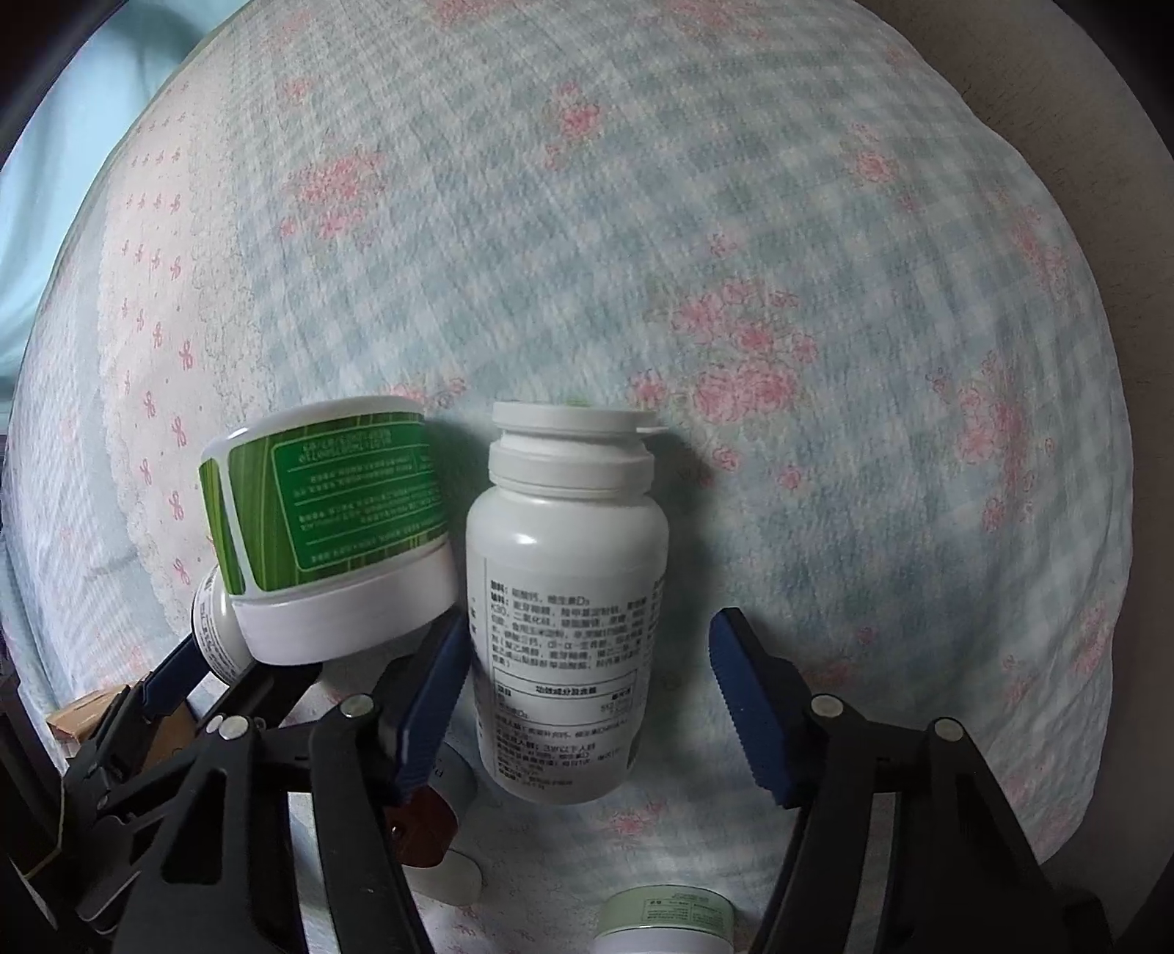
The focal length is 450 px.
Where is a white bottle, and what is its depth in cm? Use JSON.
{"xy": [569, 541], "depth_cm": 9.0}
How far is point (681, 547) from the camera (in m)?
0.126
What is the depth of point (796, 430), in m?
0.114
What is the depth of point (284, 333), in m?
0.135
